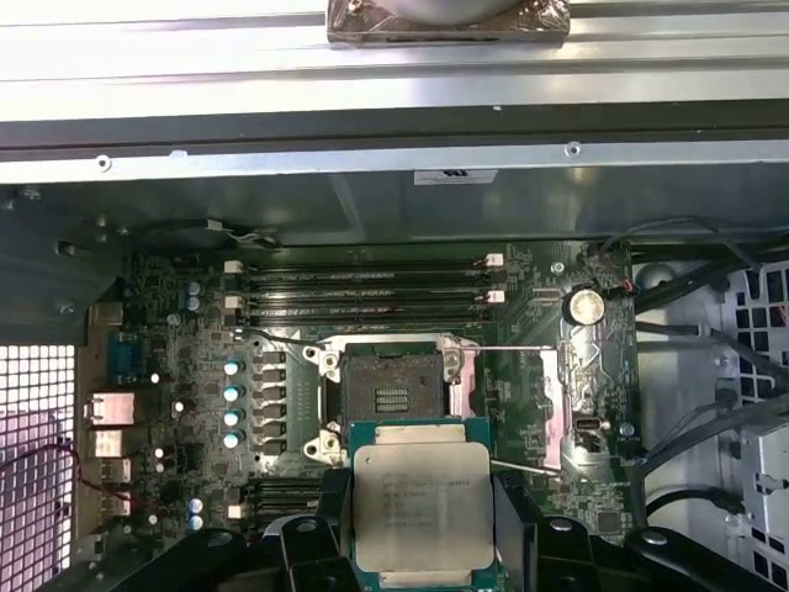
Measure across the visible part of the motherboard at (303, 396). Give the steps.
True size ≈ 30.0 cm
Edges: (93, 401), (636, 390)
Size in the image = √((636 - 93)² + (401 - 390)²) = 543 px
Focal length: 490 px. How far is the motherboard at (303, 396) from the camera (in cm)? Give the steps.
Distance = focal length · true size / size in the image = 490 · 30.0 / 543 = 27.1 cm
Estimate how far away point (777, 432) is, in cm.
19.8
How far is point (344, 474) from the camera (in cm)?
15.3
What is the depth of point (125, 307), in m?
0.269
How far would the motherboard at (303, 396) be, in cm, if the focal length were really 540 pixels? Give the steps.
Distance = focal length · true size / size in the image = 540 · 30.0 / 543 = 29.8 cm
